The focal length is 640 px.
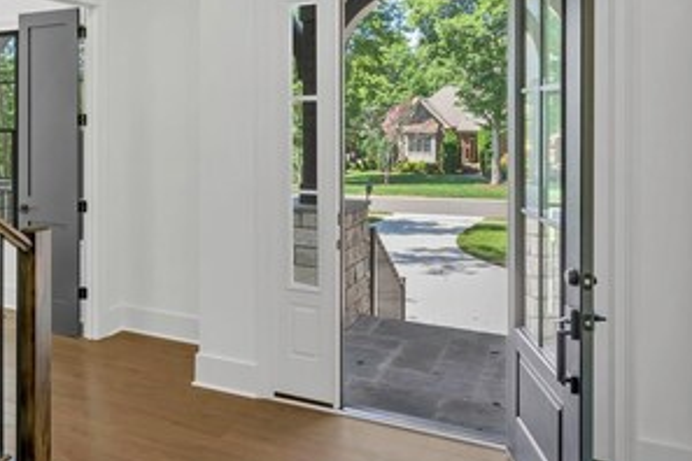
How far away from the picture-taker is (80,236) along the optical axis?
4.41 m

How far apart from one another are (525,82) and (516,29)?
0.25 metres

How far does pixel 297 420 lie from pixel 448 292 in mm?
3321

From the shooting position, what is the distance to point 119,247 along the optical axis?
466 centimetres

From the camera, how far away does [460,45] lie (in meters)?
8.62

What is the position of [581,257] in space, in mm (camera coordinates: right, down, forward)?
(772, 70, 2388)

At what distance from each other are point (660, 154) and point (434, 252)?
551cm

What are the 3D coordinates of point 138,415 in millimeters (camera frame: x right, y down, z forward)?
(-1111, 962, 3434)

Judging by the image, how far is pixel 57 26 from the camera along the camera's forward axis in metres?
4.22

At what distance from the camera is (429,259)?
26.5 ft

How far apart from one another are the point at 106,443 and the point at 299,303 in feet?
3.98

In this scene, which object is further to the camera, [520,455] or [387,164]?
[387,164]

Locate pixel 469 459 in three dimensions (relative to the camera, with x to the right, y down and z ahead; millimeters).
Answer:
(522, 1015, 3263)

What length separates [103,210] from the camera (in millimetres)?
4482

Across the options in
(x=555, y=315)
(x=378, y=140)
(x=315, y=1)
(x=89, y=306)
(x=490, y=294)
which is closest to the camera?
(x=555, y=315)

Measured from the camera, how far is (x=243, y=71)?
11.7 ft

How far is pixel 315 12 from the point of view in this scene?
11.1 feet

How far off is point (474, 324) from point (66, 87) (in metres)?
3.61

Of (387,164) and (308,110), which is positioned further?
(387,164)

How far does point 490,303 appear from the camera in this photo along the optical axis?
20.1ft

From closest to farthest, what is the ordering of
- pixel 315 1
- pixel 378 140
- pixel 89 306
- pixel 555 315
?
pixel 555 315 < pixel 315 1 < pixel 89 306 < pixel 378 140

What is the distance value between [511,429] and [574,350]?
941mm

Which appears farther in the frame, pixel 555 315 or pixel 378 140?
pixel 378 140
